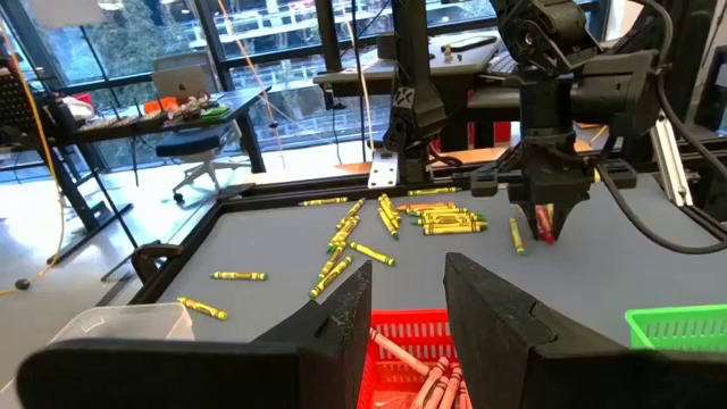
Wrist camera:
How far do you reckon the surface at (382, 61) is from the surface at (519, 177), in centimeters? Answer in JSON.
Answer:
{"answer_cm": 73.7}
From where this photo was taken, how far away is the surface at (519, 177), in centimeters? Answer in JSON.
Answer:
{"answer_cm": 45.8}
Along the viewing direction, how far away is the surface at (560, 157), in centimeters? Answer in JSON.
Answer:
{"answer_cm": 39.6}
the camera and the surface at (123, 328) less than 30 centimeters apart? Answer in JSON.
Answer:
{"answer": false}
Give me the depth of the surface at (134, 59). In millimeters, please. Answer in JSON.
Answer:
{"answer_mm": 3167}
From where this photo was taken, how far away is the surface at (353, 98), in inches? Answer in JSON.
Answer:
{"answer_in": 42.5}
